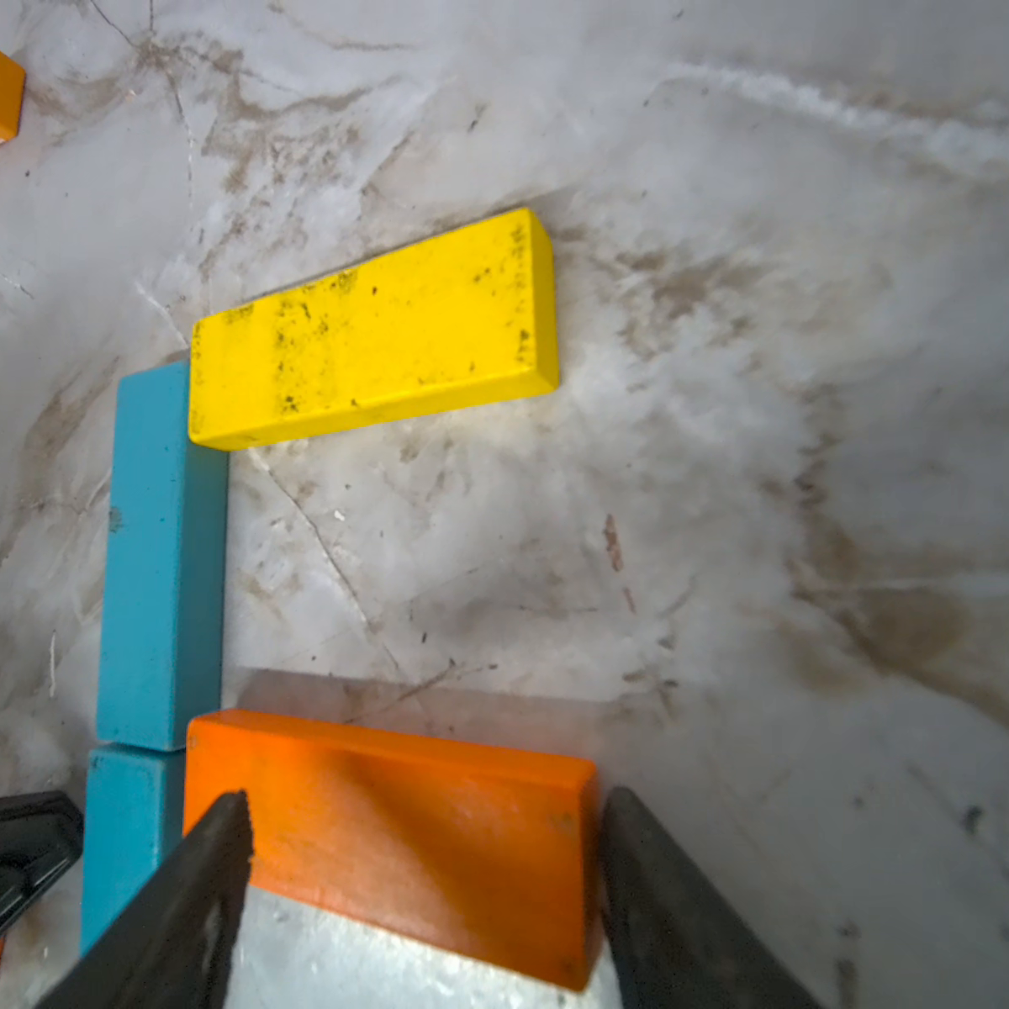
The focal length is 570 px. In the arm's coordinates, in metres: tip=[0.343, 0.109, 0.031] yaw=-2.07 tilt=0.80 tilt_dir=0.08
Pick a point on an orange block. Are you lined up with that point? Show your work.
Orange block: at (398, 830)
Spot straight below the gripper: (435, 819)
Error right in the picture ~ -0.008 m
Error up in the picture ~ -0.003 m
Picture right, in the arm's axes = (cos(yaw), sin(yaw)) = (cos(-2.07), sin(-2.07)) = (-0.479, -0.878)
Picture up, in the arm's axes = (-sin(yaw), cos(yaw)) = (0.878, -0.479)
Move = error right * picture right + error up * picture up = -0.008 * (-0.479, -0.878) + (-0.003) * (0.878, -0.479) = (0.001, 0.008) m
Target = tip + move = (0.343, 0.109) + (0.001, 0.008) = (0.344, 0.117) m
Distance to move = sqrt(0.001**2 + 0.008**2) = 0.008 m
Lined up (within 0.02 m)? 0.008 < 0.02, so yes
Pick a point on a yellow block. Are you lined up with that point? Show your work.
Yellow block: at (372, 330)
Spot straight below the gripper: (435, 819)
Error right in the picture ~ -0.013 m
Error up in the picture ~ 0.085 m
Picture right, in the arm's axes = (cos(yaw), sin(yaw)) = (cos(-2.07), sin(-2.07)) = (-0.479, -0.878)
Picture up, in the arm's axes = (-sin(yaw), cos(yaw)) = (0.878, -0.479)
Move = error right * picture right + error up * picture up = -0.013 * (-0.479, -0.878) + 0.085 * (0.878, -0.479) = (0.081, -0.029) m
Target = tip + move = (0.343, 0.109) + (0.081, -0.029) = (0.424, 0.080) m
Distance to move = sqrt(0.081**2 + (-0.029)**2) = 0.086 m
Lined up (within 0.02 m)? 0.086 >= 0.02, so no
